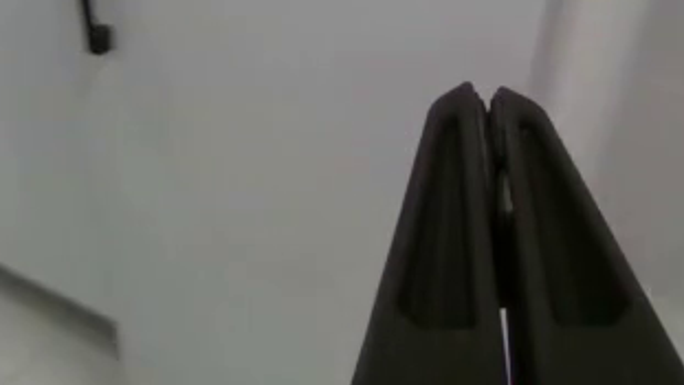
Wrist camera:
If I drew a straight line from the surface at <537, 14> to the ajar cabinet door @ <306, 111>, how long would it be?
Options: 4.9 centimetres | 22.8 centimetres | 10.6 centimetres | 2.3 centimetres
22.8 centimetres
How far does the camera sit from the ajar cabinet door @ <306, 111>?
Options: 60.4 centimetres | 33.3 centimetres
60.4 centimetres
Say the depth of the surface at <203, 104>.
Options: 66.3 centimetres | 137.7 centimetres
66.3 centimetres
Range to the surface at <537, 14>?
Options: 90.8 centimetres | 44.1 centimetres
44.1 centimetres
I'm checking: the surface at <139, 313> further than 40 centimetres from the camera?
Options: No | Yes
Yes
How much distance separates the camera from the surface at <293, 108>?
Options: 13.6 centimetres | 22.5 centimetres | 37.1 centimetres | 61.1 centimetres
61.1 centimetres
